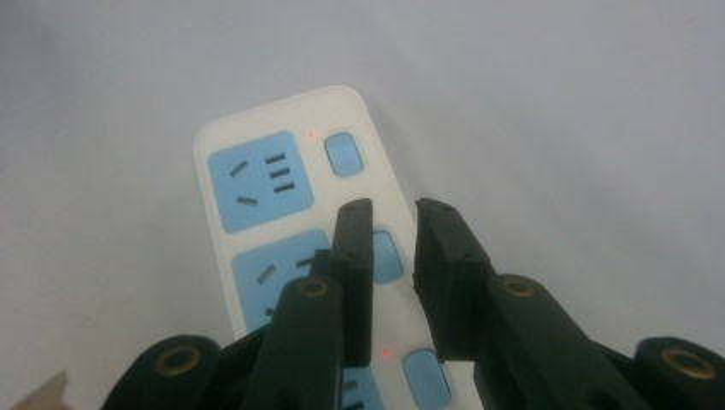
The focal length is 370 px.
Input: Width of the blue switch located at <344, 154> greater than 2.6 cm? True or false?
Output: false
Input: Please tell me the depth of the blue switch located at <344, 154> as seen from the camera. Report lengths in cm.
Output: about 14.5 cm
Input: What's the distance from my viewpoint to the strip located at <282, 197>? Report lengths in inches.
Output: about 5.4 in
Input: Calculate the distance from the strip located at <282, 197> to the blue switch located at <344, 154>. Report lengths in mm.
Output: about 29 mm
